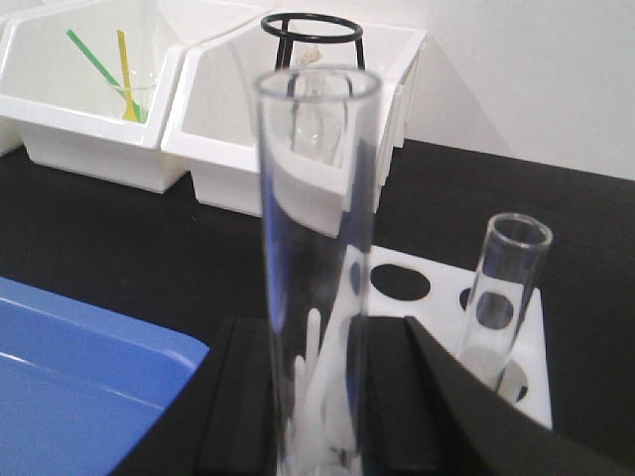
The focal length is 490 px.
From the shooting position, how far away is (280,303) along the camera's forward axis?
0.08 m

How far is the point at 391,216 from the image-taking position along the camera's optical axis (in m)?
0.41

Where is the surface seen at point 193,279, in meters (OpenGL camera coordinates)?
(-0.079, -0.036, -0.323)

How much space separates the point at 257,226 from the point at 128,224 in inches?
3.77

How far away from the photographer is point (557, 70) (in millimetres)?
464

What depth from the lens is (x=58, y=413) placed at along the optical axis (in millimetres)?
234

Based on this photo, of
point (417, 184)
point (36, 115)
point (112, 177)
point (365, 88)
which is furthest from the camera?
point (417, 184)

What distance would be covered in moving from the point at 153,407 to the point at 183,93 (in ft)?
0.72

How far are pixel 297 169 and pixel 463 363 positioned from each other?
10.5 cm

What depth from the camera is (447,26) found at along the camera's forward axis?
18.53 inches

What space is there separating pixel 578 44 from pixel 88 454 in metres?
0.49

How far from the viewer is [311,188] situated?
79 millimetres

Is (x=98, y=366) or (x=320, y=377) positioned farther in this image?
(x=98, y=366)

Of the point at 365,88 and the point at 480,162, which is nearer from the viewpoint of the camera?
the point at 365,88

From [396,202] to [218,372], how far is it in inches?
13.70

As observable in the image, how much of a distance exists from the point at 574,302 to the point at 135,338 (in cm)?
27.8

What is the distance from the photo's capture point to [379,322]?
0.11 meters

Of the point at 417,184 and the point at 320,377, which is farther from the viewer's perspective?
the point at 417,184

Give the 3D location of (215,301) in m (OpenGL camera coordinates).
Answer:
(-0.062, -0.048, -0.306)

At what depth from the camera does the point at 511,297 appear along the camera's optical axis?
0.433ft

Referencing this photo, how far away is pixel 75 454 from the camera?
0.22 meters

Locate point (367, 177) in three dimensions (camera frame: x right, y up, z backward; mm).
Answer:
(9, 8, -84)

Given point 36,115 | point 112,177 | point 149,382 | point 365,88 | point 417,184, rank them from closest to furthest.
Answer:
point 365,88, point 149,382, point 36,115, point 112,177, point 417,184
